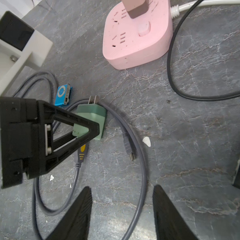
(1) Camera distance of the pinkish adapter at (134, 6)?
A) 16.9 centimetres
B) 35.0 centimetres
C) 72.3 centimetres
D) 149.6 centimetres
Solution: A
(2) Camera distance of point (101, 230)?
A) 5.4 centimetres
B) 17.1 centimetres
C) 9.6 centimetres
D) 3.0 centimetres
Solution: B
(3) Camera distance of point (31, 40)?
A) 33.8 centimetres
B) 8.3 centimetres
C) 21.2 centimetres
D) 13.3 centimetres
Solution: D
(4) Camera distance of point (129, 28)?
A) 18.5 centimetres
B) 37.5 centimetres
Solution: A
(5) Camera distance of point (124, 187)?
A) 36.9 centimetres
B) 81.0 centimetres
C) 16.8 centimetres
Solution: C
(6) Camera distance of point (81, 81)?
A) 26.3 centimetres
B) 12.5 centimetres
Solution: A
